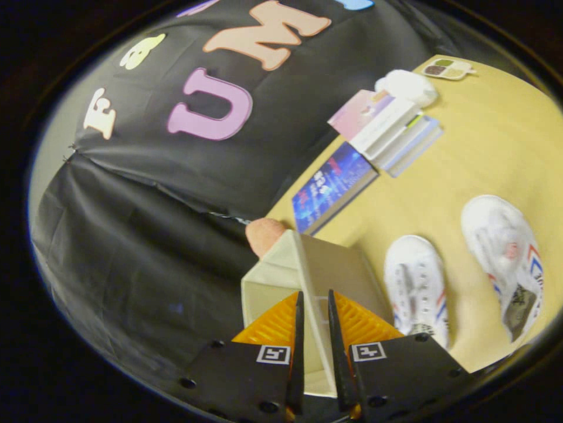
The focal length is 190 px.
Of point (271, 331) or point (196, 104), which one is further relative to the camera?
point (196, 104)

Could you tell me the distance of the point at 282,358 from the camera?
5.9 cm

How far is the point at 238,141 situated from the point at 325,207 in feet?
1.574

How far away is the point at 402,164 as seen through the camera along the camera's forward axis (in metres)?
0.313

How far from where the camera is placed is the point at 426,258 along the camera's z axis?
0.203 m

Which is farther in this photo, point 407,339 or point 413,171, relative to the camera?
point 413,171

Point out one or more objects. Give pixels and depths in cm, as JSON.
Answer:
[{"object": "storage box", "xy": [263, 288], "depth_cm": 38.1}]

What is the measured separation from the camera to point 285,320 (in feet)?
0.327

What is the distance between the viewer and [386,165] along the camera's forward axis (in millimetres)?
326

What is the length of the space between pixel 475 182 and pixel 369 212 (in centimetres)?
22.5

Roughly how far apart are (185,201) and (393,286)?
2.927 ft

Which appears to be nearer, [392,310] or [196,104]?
[392,310]

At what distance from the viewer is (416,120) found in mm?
255

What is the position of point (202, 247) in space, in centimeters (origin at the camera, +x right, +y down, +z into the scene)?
(-34.0, 16.5, 75.4)

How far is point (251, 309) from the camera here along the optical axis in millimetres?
337

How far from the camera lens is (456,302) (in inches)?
5.75

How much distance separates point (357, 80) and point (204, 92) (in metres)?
0.541

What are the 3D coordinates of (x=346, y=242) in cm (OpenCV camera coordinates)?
(13.6, 7.6, 38.5)
